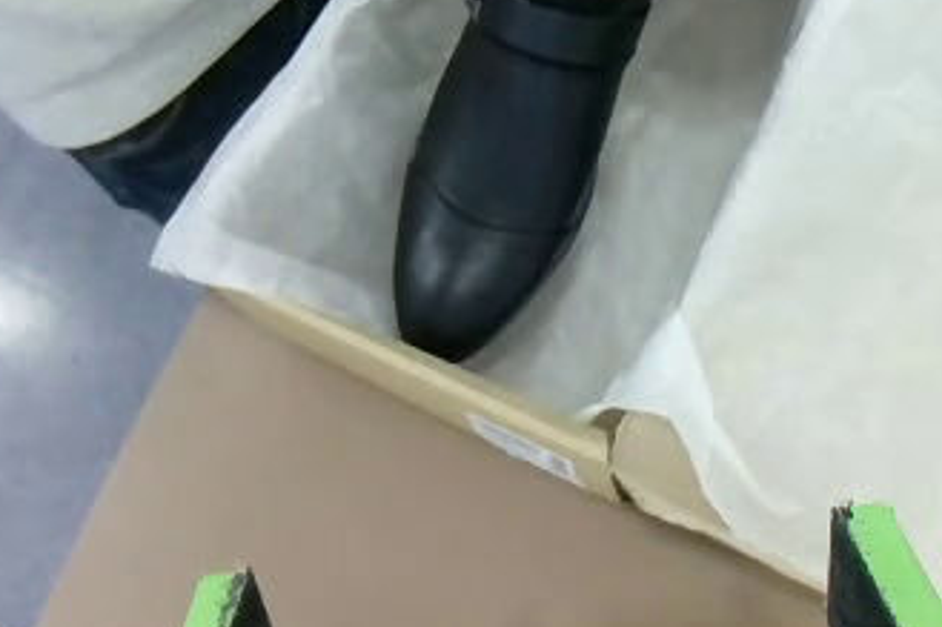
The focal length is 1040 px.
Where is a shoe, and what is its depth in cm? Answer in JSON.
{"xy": [508, 153], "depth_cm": 45.3}
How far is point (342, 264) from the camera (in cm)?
48.1
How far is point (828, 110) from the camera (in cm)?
43.4
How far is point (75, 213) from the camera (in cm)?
181.0
